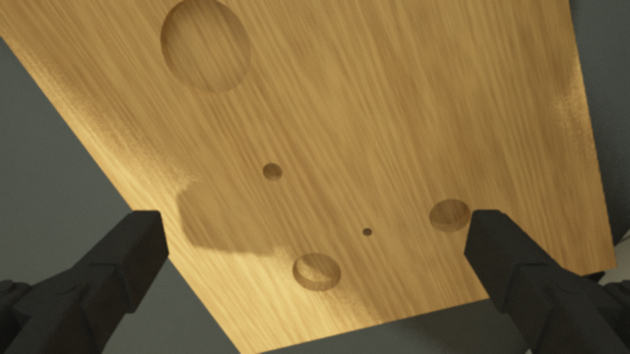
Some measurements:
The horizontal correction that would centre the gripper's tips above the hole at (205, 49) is 2.8 in.
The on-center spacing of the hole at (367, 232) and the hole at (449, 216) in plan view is 1.3 in.
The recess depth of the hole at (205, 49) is 0.2 in.
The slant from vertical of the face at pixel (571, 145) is 90°.
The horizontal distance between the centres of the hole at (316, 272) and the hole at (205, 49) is 4.1 in.
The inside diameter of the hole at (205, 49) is 1.3 in.
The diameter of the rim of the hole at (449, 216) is 0.6 in.
